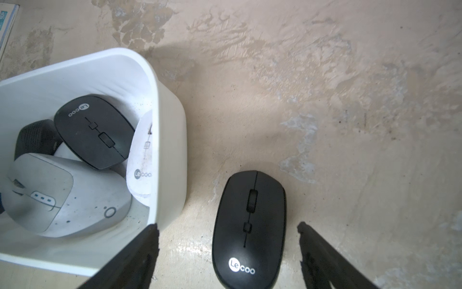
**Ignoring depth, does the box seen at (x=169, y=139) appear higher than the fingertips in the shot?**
Yes.

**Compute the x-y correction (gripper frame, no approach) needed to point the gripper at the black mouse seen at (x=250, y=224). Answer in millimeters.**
Right: 17 millimeters / down: 26 millimeters.

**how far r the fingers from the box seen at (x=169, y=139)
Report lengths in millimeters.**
82 millimeters.

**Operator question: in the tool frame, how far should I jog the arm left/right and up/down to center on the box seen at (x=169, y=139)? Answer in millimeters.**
Left: 50 millimeters / up: 30 millimeters.

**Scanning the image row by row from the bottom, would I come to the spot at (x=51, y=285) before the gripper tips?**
Yes.

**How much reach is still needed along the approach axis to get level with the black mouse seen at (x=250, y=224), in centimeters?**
2.8 centimeters.

